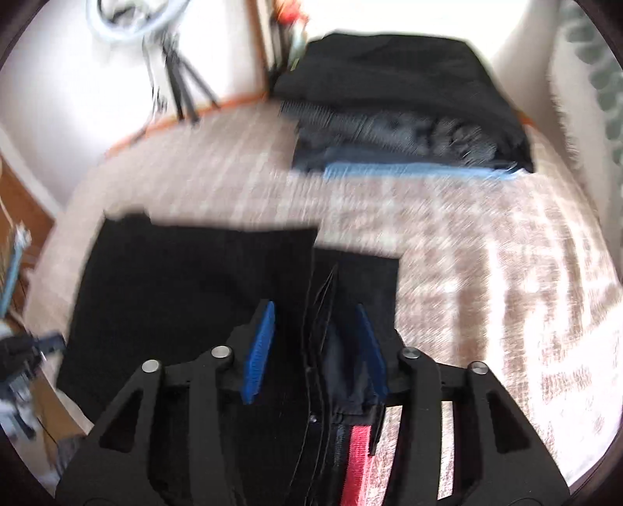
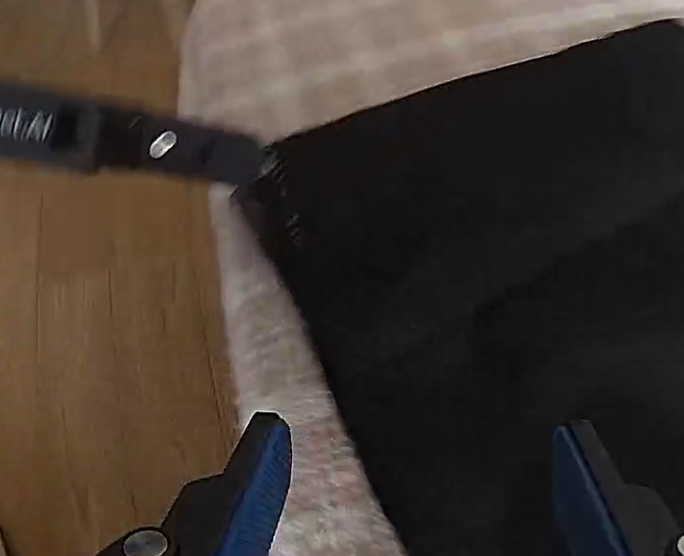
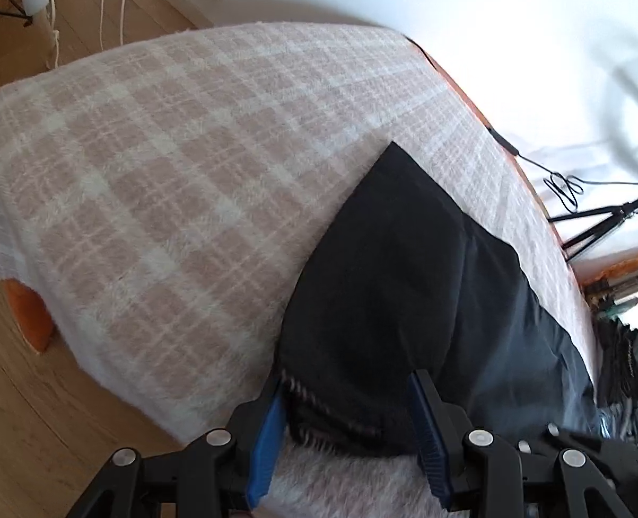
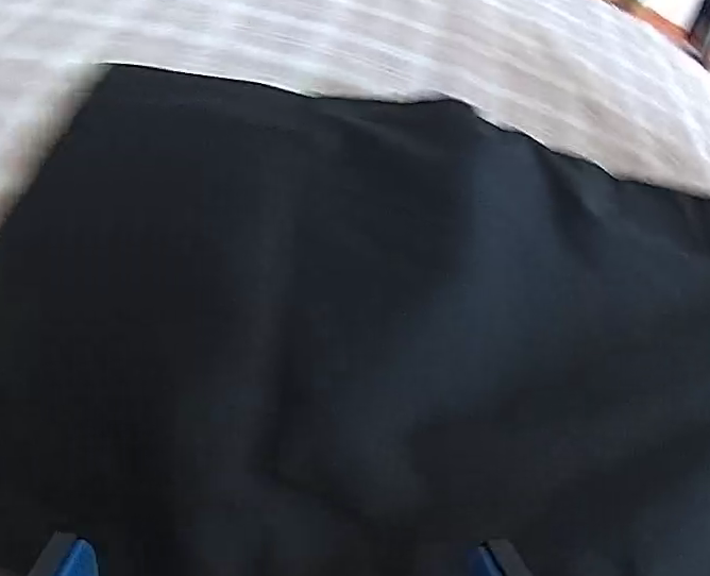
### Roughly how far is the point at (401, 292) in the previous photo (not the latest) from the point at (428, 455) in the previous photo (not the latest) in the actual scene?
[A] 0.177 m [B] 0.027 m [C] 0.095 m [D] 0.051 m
[C] 0.095 m

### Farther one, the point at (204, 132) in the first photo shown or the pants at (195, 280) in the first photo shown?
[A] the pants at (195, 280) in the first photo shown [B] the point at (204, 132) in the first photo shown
[B] the point at (204, 132) in the first photo shown

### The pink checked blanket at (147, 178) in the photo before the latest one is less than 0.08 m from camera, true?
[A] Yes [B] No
[B] No

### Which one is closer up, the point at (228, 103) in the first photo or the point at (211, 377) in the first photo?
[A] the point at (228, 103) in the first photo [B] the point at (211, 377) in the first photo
[B] the point at (211, 377) in the first photo

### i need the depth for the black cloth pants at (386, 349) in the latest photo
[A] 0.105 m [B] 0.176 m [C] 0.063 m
[B] 0.176 m

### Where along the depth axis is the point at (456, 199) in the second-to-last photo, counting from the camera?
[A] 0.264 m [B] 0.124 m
[A] 0.264 m

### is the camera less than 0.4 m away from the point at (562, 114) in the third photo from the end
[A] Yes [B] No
[A] Yes

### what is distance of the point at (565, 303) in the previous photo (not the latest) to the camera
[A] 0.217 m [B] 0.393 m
[B] 0.393 m

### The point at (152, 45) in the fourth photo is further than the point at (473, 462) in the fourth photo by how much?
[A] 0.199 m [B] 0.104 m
[B] 0.104 m

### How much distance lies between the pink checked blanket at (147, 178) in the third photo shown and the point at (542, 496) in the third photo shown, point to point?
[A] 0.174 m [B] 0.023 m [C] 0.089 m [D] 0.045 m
[A] 0.174 m

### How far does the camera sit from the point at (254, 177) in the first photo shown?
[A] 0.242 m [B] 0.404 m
[A] 0.242 m

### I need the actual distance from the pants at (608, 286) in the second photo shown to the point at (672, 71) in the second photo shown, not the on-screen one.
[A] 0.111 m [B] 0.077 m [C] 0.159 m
[A] 0.111 m

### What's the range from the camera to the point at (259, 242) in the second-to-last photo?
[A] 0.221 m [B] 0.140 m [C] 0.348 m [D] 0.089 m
[B] 0.140 m

